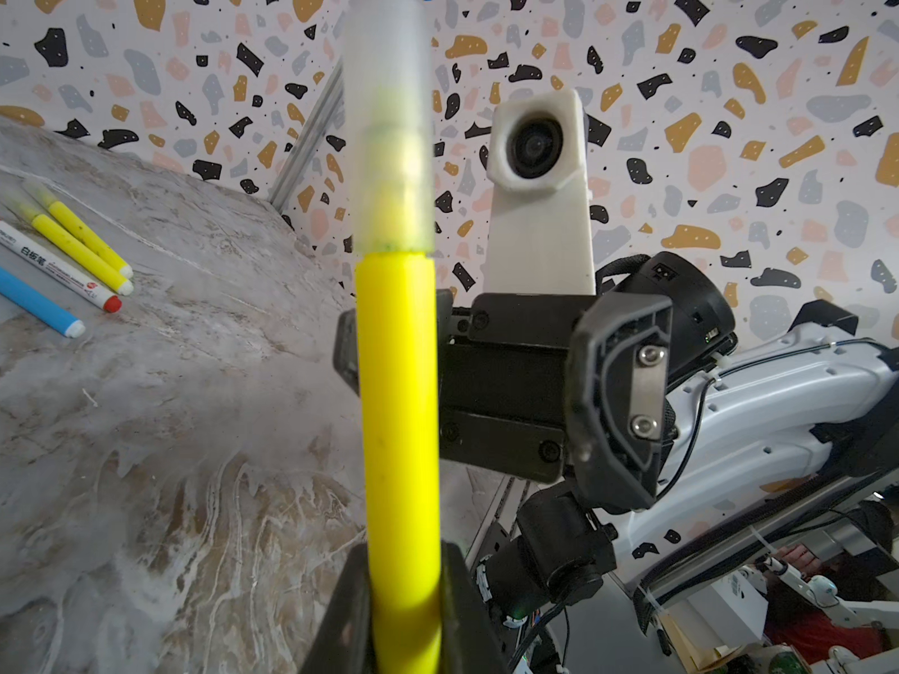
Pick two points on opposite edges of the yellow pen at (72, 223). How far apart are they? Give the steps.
Real size: about 13.8 cm
Endpoints: (25, 179), (131, 277)
Size in the image = sqrt((131 - 25)^2 + (277 - 179)^2) = 144 px
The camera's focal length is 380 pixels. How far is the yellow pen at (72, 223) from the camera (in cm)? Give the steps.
Depth = focal length * real size / size in the image = 380 * 13.8 / 144 = 36.4 cm
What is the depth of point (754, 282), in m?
0.561
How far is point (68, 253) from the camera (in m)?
0.362
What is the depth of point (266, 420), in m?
0.387
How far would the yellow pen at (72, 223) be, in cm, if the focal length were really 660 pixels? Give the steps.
Depth = focal length * real size / size in the image = 660 * 13.8 / 144 = 63.2 cm
